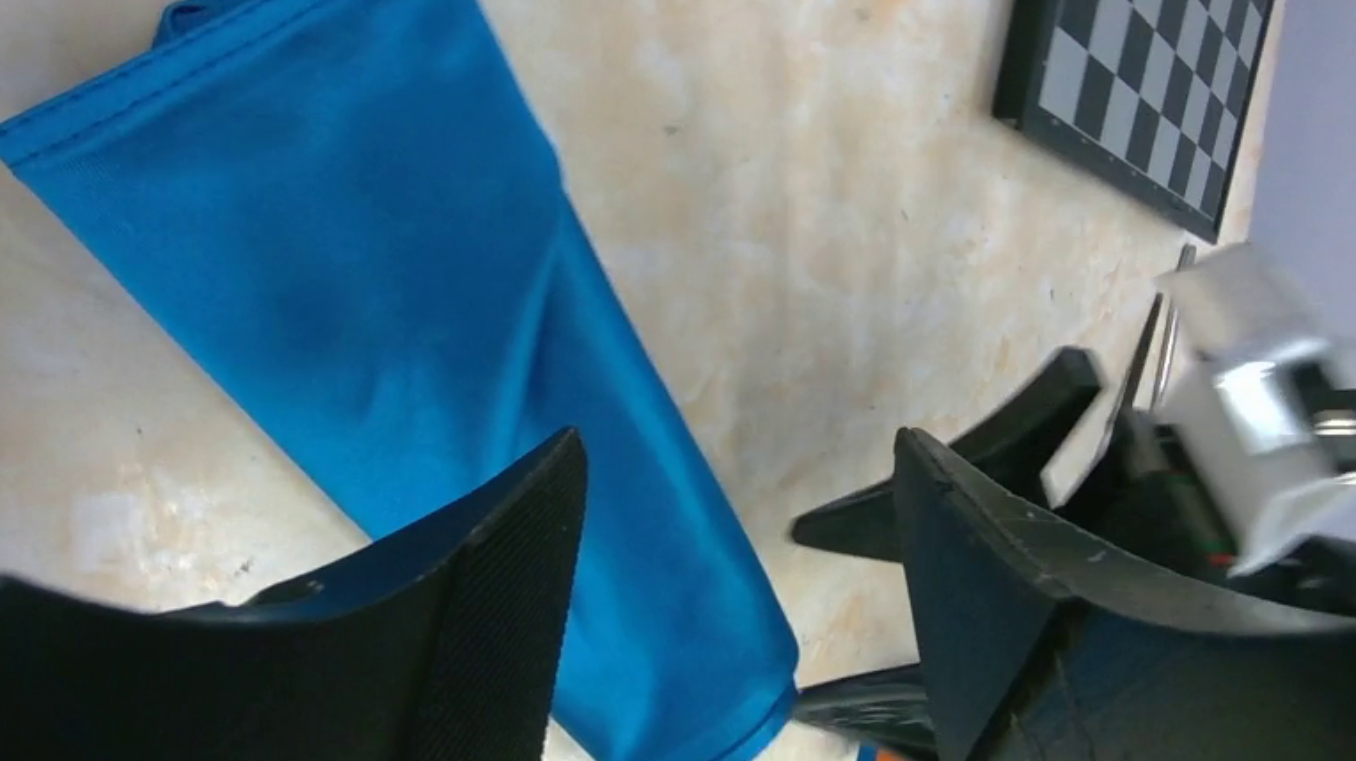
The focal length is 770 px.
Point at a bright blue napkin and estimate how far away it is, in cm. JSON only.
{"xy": [302, 172], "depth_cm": 16.5}
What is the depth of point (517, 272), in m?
0.198
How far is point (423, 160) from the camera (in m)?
0.181
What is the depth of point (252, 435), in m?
0.177
